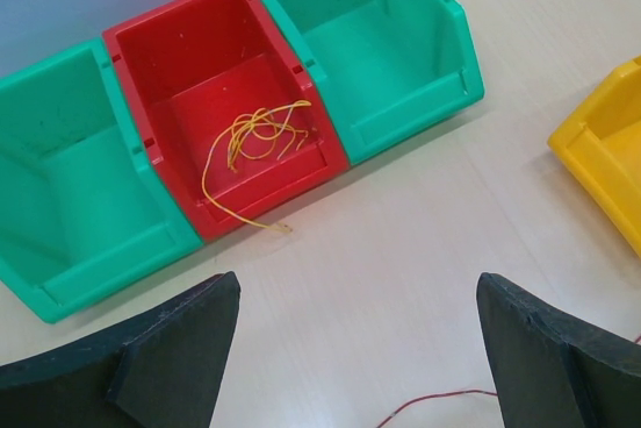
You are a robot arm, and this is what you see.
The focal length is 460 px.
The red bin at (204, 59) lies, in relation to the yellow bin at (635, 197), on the left side of it in the image.
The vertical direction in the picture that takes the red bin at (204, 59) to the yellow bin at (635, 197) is down.
